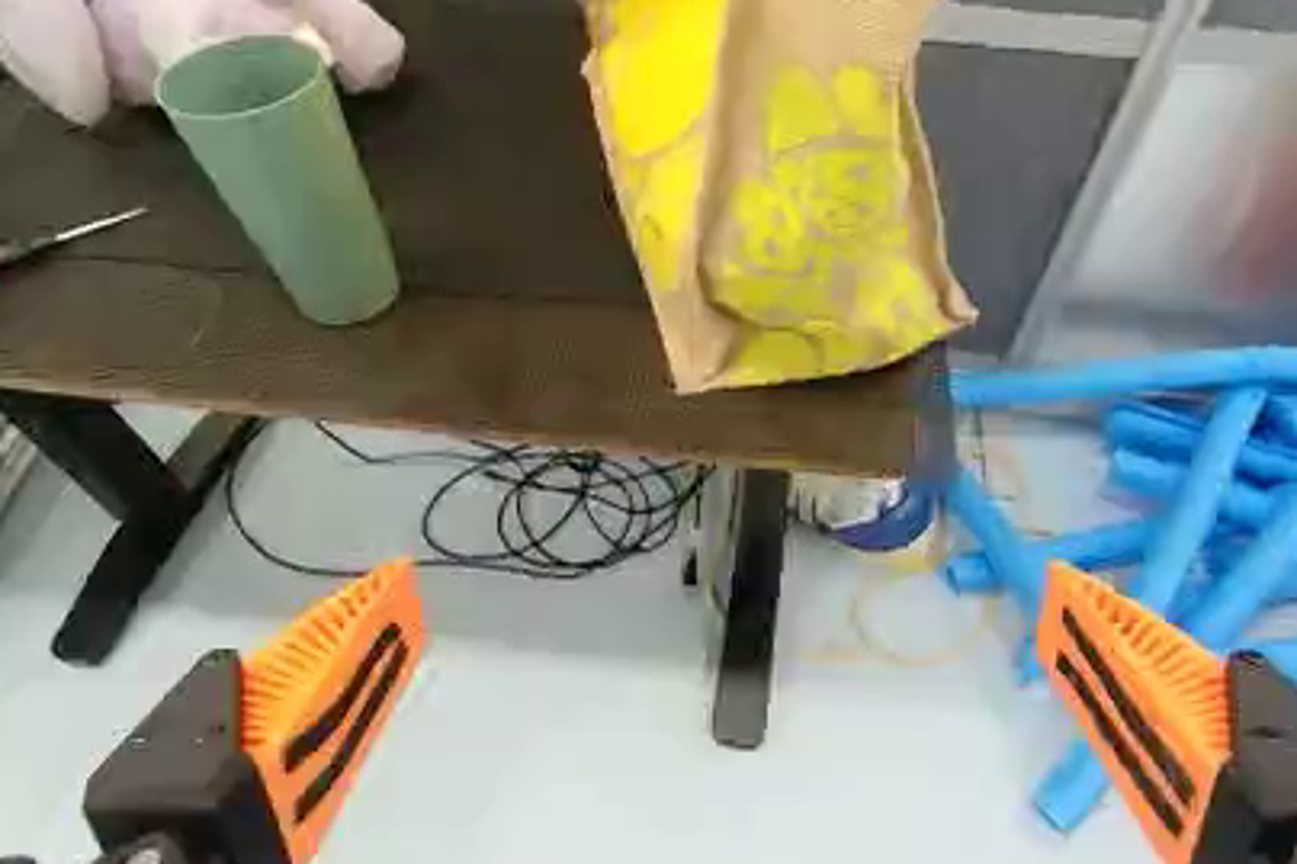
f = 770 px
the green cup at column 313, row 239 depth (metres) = 0.47
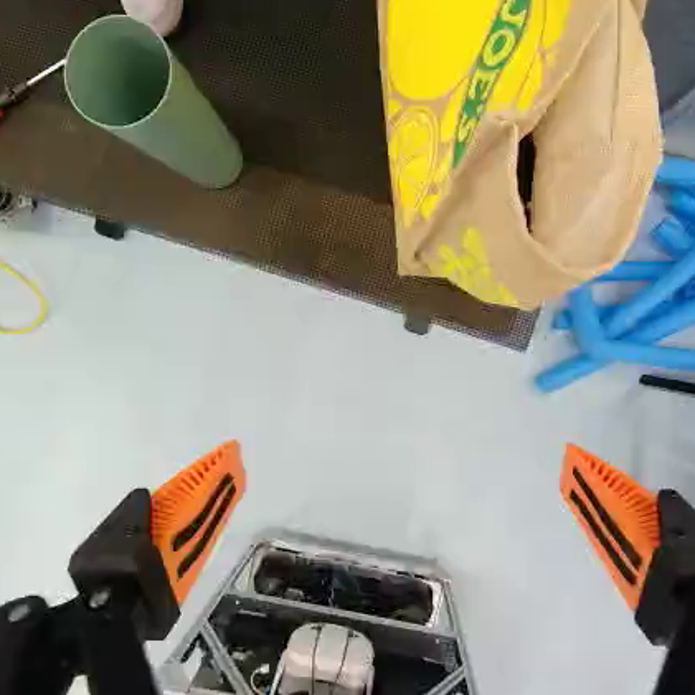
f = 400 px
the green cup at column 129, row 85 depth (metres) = 0.35
